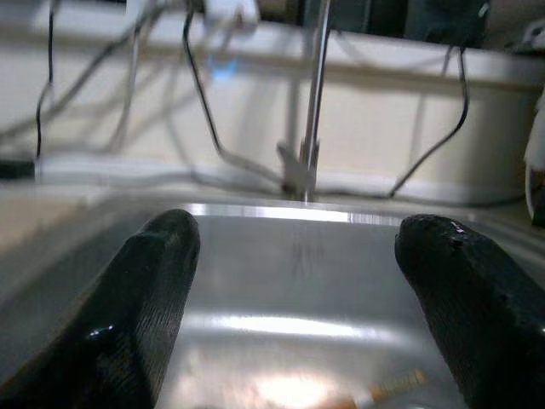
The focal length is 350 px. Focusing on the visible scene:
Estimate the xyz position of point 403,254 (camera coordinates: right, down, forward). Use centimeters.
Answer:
(3.9, 1.6, 10.2)

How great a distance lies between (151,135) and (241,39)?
0.20 m

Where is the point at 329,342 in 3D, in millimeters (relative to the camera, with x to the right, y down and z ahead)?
(79, 204, 487)

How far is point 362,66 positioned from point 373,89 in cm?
4.7

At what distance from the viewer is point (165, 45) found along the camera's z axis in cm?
47.3

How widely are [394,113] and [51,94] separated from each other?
1.714ft

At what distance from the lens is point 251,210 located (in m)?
0.47

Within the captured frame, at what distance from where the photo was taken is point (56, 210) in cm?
37.9

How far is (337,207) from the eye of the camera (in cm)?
49.3

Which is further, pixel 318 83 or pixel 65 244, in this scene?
pixel 318 83

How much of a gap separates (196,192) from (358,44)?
0.32m

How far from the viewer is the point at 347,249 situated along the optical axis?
486 mm

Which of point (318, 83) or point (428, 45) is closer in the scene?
point (318, 83)

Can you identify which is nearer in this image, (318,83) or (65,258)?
(65,258)

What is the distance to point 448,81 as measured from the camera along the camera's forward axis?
0.54 metres

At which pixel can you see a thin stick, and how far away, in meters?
(392, 392), 0.423 meters

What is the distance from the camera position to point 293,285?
1.606 feet

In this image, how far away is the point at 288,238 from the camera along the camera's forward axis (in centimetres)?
47.6
